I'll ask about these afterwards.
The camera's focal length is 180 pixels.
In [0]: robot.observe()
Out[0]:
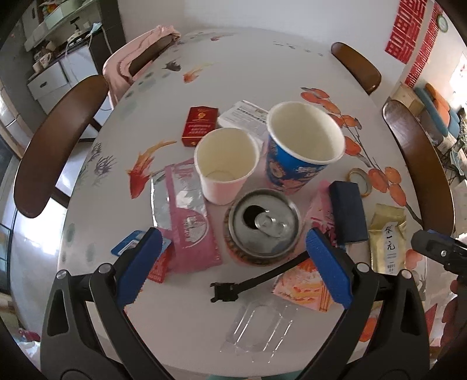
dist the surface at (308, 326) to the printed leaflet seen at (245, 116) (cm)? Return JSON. {"value_cm": 33.6}
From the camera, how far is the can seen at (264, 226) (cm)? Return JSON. {"value_cm": 12.7}
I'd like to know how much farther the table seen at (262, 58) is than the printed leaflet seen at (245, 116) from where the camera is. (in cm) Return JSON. {"value_cm": 22.1}
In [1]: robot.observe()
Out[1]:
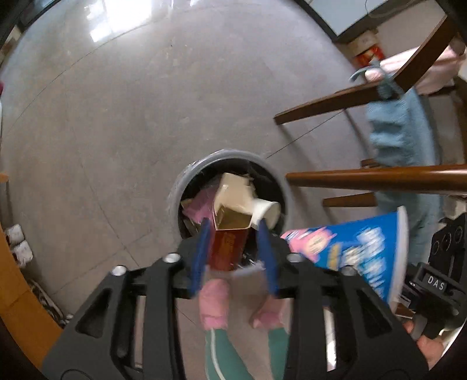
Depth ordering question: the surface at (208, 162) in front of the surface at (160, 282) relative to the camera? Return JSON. {"value": false}
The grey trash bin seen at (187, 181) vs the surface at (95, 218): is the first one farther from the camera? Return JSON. {"value": false}
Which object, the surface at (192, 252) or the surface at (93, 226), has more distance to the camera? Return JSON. {"value": "surface at (93, 226)"}
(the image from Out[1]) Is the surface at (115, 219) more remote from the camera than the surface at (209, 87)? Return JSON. {"value": false}
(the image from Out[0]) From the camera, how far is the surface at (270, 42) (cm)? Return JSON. {"value_cm": 62.0}
